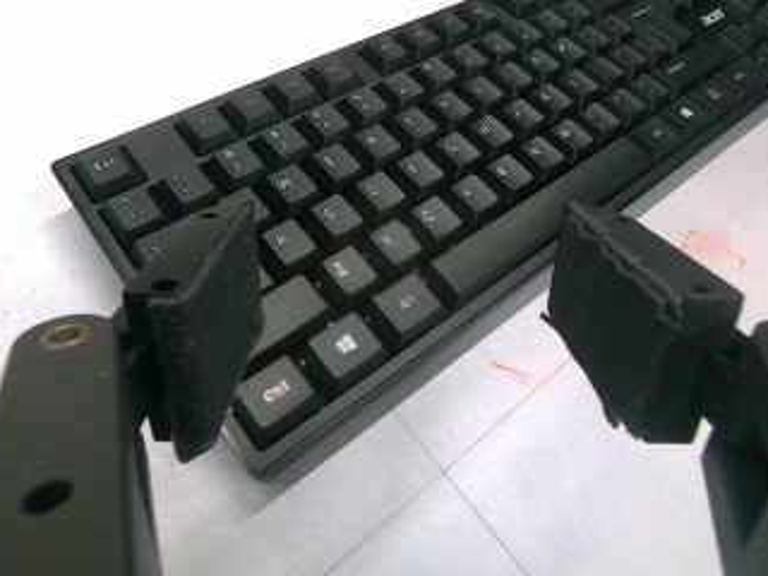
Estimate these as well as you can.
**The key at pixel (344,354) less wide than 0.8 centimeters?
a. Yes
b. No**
b.

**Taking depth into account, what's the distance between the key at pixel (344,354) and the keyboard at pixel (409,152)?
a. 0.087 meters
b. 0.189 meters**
a.

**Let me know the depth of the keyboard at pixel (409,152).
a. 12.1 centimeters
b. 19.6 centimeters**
b.

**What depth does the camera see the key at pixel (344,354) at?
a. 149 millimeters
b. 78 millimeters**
a.

